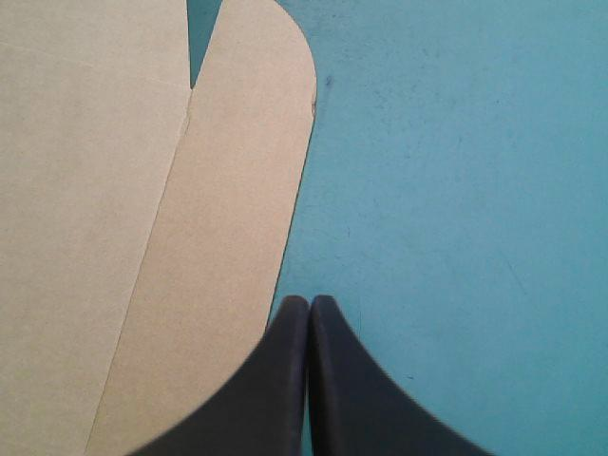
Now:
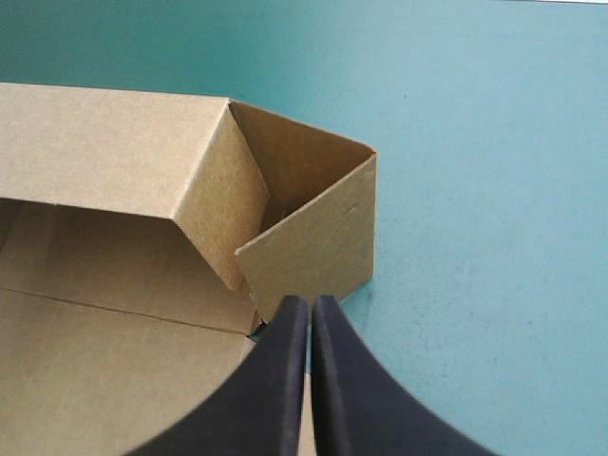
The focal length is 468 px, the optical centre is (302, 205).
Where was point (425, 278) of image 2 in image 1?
[389, 62]
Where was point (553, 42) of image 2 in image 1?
out of view
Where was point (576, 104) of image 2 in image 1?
out of view
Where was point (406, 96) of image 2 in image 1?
out of view
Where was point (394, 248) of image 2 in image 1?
[356, 31]
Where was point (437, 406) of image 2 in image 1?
[399, 186]
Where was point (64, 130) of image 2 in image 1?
out of view
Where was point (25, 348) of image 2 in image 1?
out of view
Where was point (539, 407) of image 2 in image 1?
[502, 180]
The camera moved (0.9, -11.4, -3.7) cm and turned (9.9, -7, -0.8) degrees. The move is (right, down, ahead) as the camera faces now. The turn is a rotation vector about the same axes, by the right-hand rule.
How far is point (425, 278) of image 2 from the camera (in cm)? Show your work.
Same point in image 1: (389, 62)
Lens distortion: small
Corrected for the turn = (389, 62) rotated by (-9.9, 7, 0.8) degrees = (447, 146)
Shift in y = 146 - 278 = -132 px
Pixels from centre = 146 - 205 = -59 px
Depth = (focal length * move down - pixels from centre * move ahead) / shift = (468 * (-11.4) - (-59) * (-3.7)) / (-132) = (-5335.2 - 218.3) / (-132) = -5553.5 / (-132) = 42.1 cm
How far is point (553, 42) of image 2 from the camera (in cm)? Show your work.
Same point in image 1: out of view, so can't triangulate
Estimated depth: about 50.6 cm
